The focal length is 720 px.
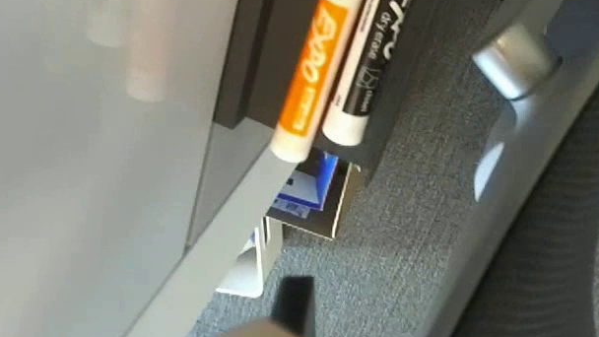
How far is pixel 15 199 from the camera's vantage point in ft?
0.624

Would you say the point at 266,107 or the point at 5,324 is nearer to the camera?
the point at 5,324

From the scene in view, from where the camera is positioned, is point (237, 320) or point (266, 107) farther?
point (237, 320)

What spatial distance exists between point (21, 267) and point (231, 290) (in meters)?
1.233

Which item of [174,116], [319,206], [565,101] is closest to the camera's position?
[565,101]

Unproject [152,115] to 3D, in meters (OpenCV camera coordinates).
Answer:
(-0.050, -0.018, 0.259)

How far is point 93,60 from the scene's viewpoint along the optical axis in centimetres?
19.9

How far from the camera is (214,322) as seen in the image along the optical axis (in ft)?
5.590

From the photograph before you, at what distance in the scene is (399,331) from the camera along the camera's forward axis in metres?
1.563

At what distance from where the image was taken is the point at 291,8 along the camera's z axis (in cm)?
30.5

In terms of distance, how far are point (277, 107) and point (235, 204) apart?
0.084m

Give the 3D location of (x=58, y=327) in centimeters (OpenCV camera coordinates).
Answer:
(-8.2, 5.5, 25.5)

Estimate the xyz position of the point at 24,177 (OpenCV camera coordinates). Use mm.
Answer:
(-68, 3, 190)

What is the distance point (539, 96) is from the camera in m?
0.213

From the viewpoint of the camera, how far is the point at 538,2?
22.2 cm

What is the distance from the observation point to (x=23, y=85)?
171mm

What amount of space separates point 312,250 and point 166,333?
3.615 ft

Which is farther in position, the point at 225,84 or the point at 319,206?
the point at 319,206

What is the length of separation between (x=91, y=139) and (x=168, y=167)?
0.085 meters

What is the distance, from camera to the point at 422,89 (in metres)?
1.258

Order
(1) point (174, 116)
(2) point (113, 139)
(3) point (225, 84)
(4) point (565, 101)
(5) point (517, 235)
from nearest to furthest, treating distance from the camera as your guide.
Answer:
1. (5) point (517, 235)
2. (4) point (565, 101)
3. (2) point (113, 139)
4. (1) point (174, 116)
5. (3) point (225, 84)

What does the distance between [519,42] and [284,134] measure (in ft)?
0.438

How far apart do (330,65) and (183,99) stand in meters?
0.061
